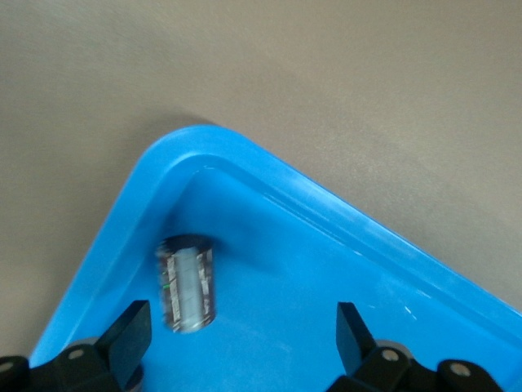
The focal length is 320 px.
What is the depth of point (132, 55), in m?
0.16
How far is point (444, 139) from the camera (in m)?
0.19
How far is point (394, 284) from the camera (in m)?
0.21
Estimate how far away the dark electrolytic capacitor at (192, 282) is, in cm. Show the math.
Actual size ~ 2.5 cm
Endpoints: (161, 284), (212, 282)
Size in pixels = sqrt((212 - 161)**2 + (284 - 282)**2) = 51 px
Depth = focal length * actual size / size in pixels = 320 * 2.5 / 51 = 15.7 cm
